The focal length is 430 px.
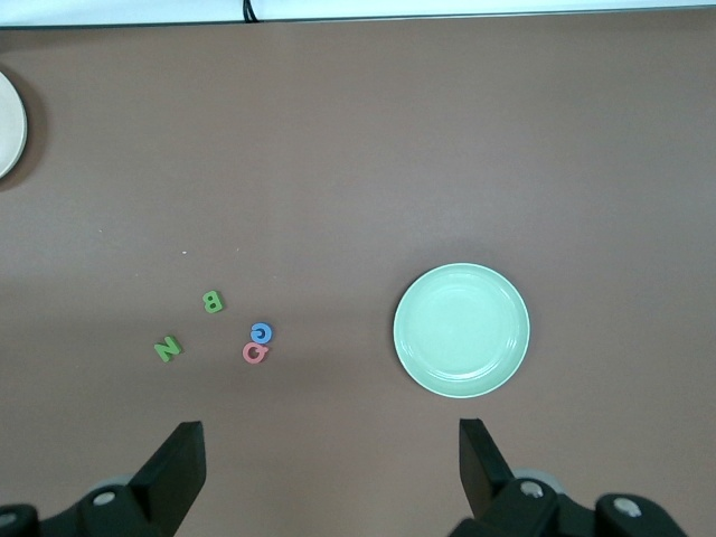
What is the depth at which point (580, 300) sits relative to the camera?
0.647 meters

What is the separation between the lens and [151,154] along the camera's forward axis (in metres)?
0.651

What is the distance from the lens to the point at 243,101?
0.645 meters

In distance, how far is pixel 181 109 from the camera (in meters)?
0.647

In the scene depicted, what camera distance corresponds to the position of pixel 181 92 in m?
0.647

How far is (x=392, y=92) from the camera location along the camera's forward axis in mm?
641

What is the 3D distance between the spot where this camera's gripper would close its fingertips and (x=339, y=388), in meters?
0.510

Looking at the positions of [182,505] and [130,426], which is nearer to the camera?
[182,505]

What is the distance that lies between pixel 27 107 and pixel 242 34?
1.136 ft

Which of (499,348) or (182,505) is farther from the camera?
(499,348)

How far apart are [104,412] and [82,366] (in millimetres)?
79

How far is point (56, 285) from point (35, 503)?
13.57 inches

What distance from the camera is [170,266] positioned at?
656 millimetres

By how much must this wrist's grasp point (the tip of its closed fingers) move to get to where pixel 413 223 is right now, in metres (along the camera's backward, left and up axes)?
(-0.483, -0.090, 0.130)

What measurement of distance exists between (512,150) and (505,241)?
13.5cm

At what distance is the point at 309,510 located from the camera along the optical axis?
668 mm

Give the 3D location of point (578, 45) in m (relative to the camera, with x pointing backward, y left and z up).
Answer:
(-0.635, -0.324, 0.333)

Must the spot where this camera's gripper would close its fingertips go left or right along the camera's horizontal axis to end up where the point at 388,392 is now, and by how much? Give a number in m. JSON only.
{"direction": "right", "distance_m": 0.054}

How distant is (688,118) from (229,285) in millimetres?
728

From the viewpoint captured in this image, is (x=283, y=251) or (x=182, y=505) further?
(x=283, y=251)

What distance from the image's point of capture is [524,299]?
0.648 m

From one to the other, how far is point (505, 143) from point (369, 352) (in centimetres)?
37.2

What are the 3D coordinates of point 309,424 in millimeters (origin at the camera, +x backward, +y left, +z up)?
(-662, 78, -237)

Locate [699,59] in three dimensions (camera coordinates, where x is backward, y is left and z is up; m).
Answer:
(-0.633, -0.499, 0.310)

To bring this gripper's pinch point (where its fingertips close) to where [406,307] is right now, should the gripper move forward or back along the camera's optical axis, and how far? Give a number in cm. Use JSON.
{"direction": "forward", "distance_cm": 47.5}
